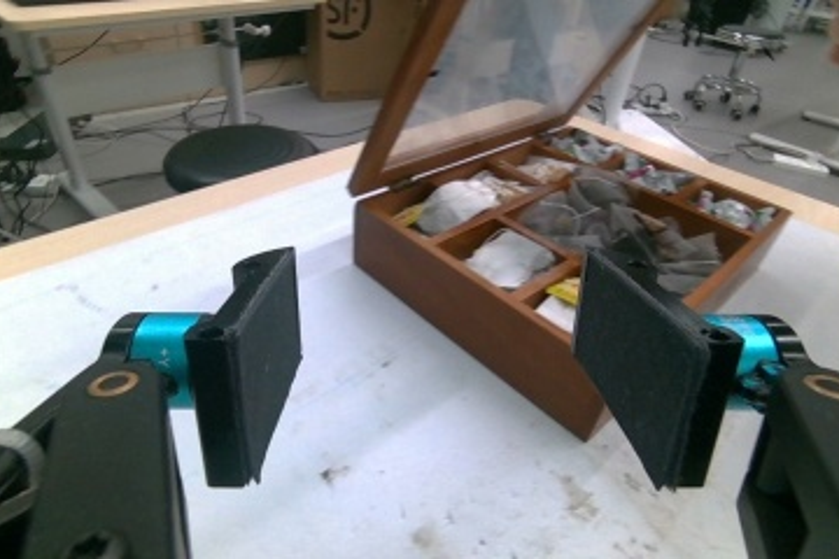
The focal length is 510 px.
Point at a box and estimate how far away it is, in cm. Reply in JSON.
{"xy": [509, 61], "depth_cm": 32.3}
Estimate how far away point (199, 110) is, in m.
2.406
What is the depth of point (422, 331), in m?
0.315
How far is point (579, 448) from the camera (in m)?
0.256
